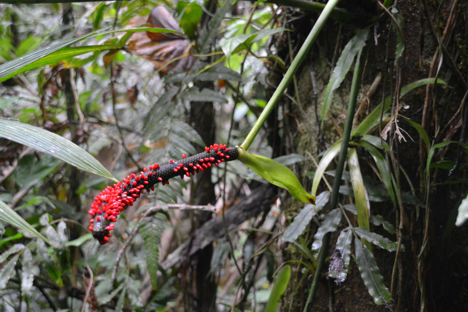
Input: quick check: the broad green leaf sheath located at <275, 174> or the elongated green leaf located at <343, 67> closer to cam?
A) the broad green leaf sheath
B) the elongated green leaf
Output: A
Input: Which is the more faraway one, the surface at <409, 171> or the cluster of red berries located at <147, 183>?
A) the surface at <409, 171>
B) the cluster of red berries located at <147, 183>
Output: A
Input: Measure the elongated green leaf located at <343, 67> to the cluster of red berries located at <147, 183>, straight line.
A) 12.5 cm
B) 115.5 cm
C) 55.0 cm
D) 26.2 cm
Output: D
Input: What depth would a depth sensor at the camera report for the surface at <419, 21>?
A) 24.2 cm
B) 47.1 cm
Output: B
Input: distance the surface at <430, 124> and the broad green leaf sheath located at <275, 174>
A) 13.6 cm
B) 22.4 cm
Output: B
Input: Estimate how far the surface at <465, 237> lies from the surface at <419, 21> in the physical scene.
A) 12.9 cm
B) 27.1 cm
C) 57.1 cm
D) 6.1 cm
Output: B
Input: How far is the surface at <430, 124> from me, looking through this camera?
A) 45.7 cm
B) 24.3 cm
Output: A
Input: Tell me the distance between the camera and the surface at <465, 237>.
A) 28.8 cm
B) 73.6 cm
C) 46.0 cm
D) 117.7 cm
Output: C
